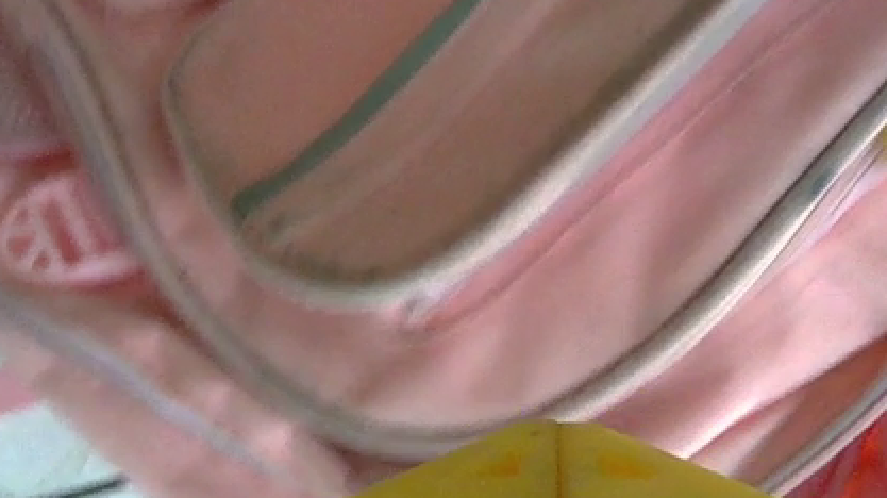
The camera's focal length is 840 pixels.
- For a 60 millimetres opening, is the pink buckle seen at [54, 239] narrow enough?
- yes
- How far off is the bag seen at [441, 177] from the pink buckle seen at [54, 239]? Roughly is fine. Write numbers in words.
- one hundred twenty-two millimetres
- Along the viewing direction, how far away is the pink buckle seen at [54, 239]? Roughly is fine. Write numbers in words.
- two hundred twenty-eight millimetres
